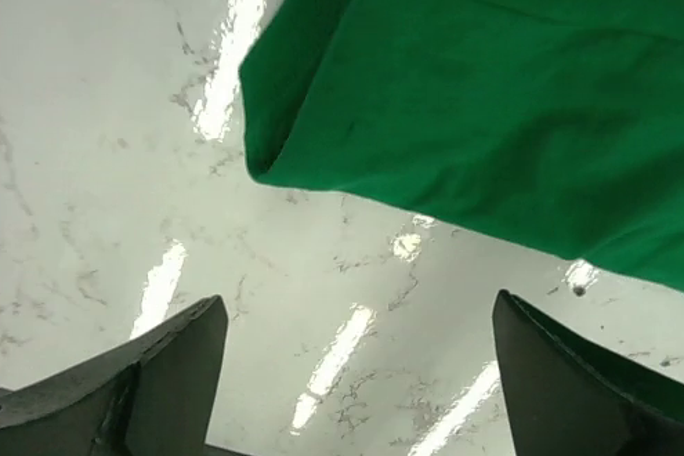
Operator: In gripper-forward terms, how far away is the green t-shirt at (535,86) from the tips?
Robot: 2.9 in
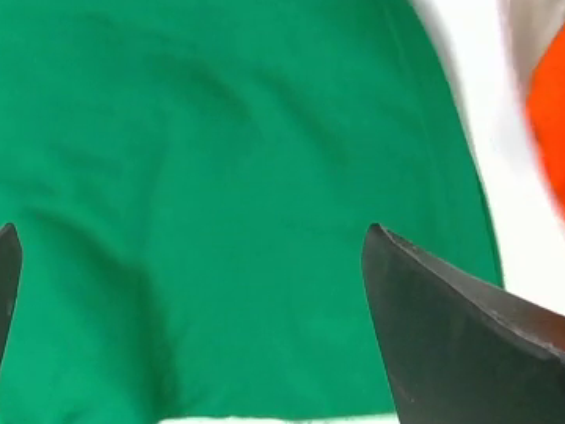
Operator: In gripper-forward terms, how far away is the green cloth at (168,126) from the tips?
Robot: 8.4 in
